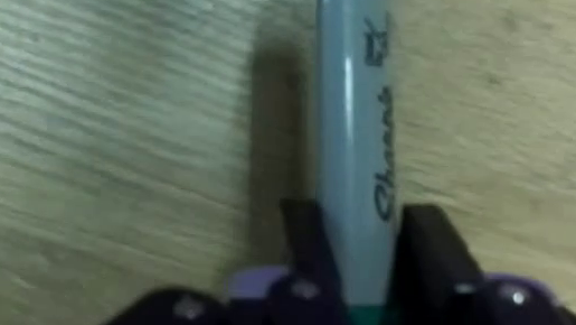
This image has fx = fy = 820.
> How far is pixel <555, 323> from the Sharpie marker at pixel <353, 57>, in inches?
Estimated: 2.8 inches.
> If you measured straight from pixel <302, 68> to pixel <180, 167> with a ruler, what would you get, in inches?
I get 1.7 inches.
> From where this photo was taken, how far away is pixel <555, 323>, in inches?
4.9 inches, roughly.
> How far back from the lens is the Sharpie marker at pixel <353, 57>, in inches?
Looks like 6.8 inches.
